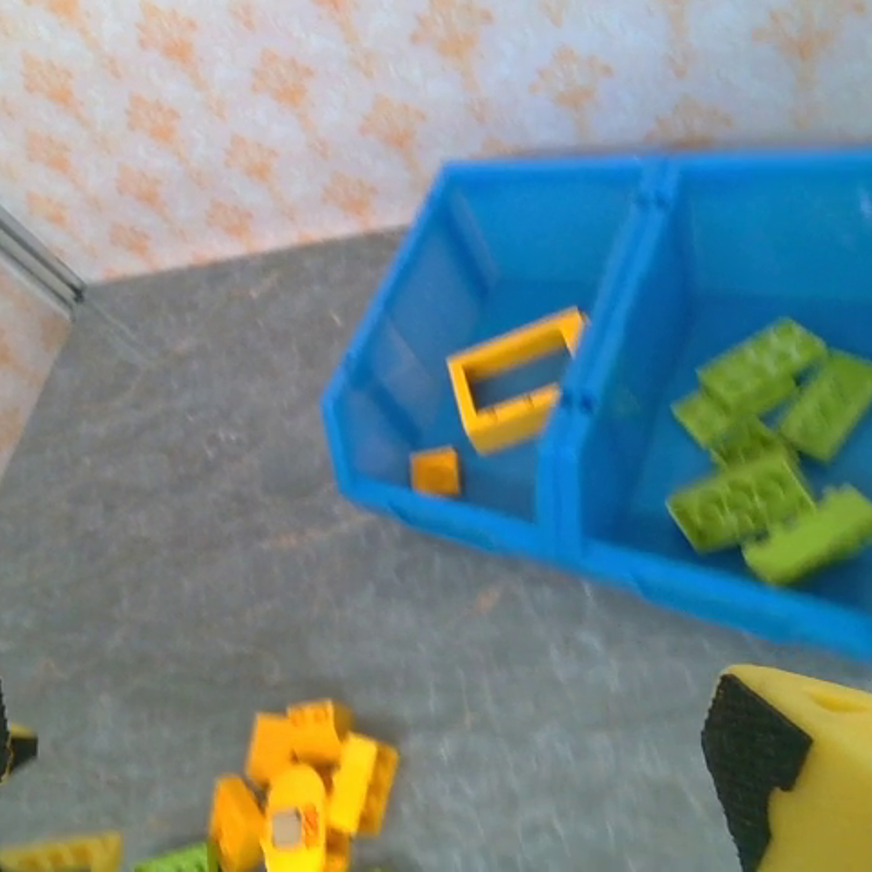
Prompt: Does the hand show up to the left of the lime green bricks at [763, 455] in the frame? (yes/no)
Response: Yes

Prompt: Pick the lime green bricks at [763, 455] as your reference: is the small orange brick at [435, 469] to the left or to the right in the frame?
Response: left

